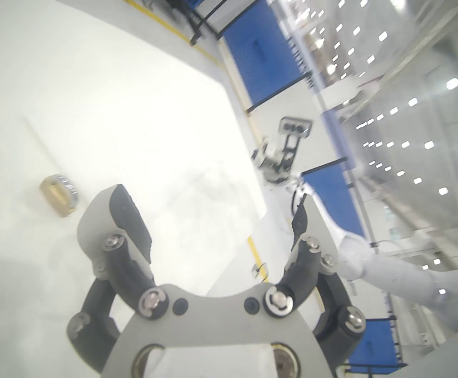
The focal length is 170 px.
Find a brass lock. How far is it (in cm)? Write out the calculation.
Position in the image: (58, 194)
Edge pixels: (48, 176), (73, 211)
Span in pixels = sqrt((73 - 48)**2 + (211 - 176)**2) = 43 px
Physical span ~ 4.8 cm
Distance = focal length * physical span / span in pixels = 170 * 4.8 / 43 = 19.0 cm
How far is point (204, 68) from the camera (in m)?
2.268
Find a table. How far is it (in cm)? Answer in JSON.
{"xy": [126, 124], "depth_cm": 30.1}
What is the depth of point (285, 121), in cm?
37.8
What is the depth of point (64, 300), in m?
0.174
